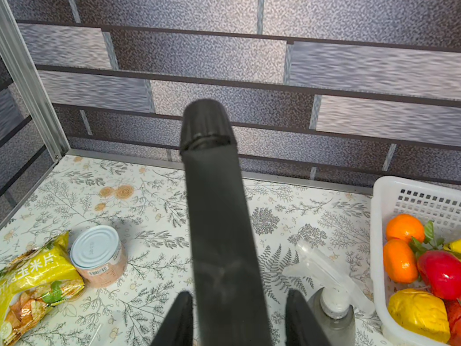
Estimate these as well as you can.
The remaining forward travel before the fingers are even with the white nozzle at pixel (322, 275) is 6.3 inches.
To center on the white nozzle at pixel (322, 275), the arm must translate right.
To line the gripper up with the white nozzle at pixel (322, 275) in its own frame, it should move 3.5 inches right and 6.8 inches down.
